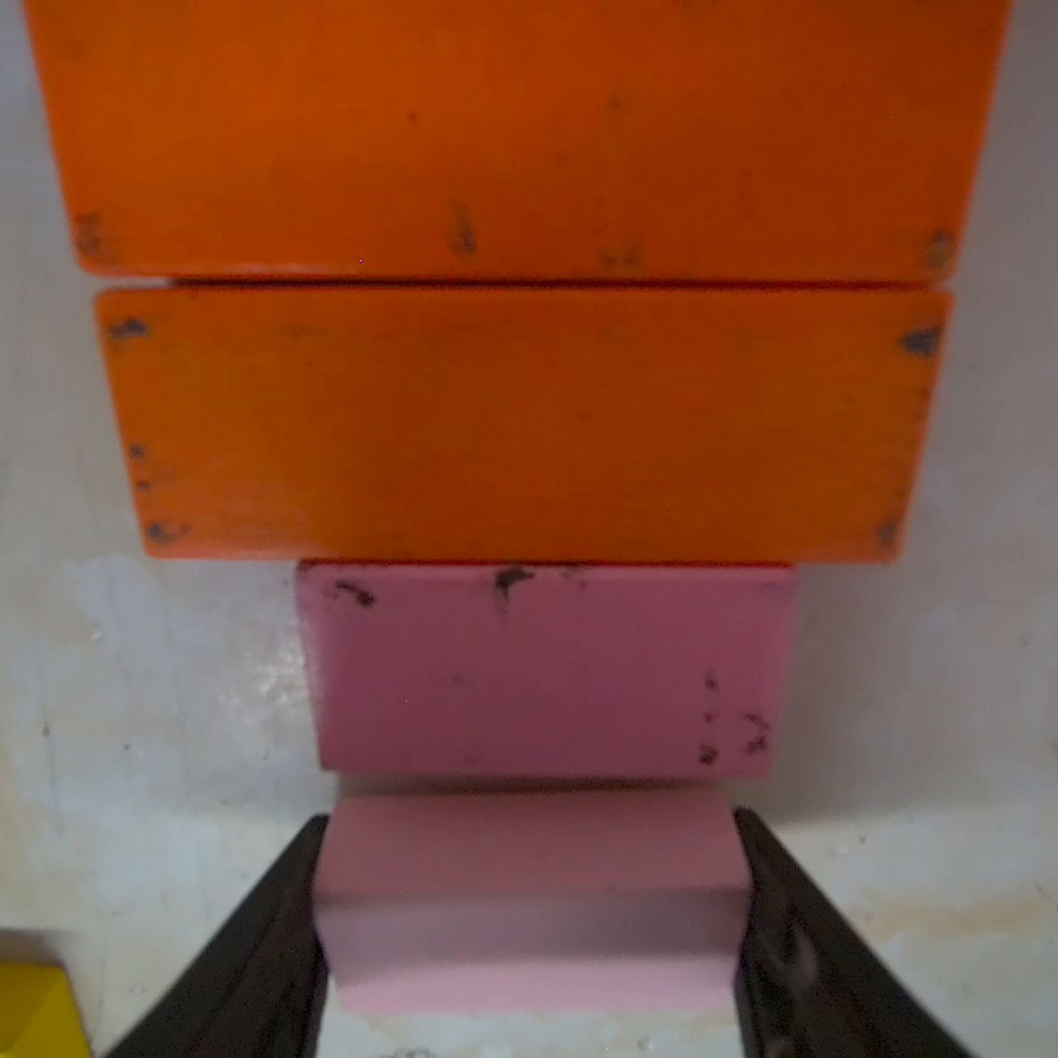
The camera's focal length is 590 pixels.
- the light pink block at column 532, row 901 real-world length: 2.3 in.
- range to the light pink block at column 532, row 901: 3.2 in.
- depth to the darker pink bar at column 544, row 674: 3.0 in.
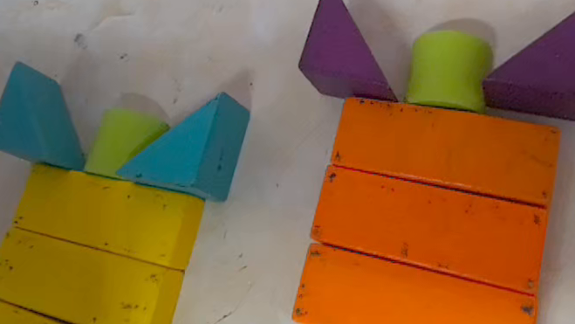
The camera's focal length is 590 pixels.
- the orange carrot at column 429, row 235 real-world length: 3.5 in.
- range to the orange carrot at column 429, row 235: 8.8 in.
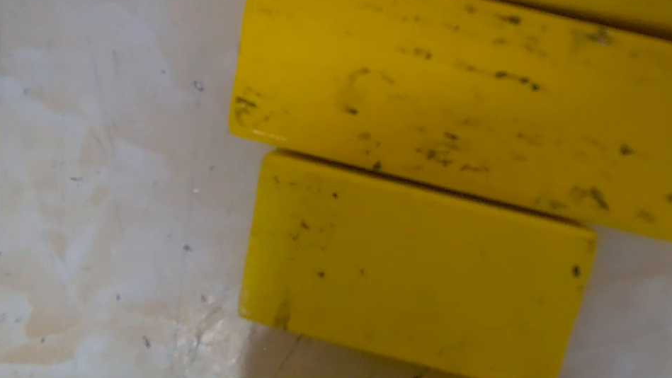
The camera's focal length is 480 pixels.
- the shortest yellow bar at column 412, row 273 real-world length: 2.4 in.
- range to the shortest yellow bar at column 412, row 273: 3.4 in.
